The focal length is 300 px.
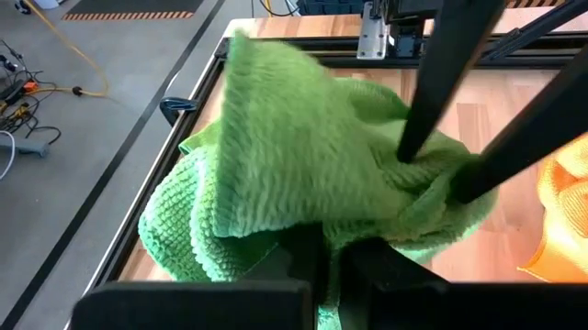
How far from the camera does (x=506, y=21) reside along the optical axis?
55.7cm

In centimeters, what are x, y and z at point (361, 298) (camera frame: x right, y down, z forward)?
(1.4, 2.8, 6.5)

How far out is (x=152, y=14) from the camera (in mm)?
2752

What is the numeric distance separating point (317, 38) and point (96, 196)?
1581 millimetres

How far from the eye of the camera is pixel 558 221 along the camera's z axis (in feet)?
0.908

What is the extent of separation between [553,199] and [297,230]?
0.305 metres

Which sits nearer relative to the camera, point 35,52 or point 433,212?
point 433,212

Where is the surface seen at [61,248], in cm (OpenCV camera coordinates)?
(-116.9, 40.1, 146.1)

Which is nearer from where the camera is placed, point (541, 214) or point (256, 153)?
point (256, 153)

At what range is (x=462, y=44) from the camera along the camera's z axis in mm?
70

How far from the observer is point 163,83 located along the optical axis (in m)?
2.111

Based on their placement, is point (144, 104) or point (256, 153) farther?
point (144, 104)

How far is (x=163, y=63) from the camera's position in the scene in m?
2.259

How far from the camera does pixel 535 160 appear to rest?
68 mm

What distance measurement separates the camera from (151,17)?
271.6 centimetres

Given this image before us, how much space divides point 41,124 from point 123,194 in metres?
1.089

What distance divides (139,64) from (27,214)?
50.99 inches
